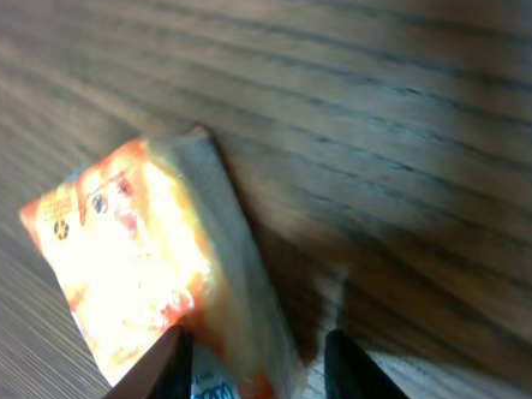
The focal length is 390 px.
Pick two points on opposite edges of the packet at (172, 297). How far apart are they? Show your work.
Real span ≈ 5.1 cm
Edge pixels: (86, 341), (257, 255)
Span in pixels = sqrt((257 - 86)^2 + (341 - 255)^2) = 191 px
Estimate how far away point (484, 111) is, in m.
0.073
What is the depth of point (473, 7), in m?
0.070
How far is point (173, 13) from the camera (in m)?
0.095
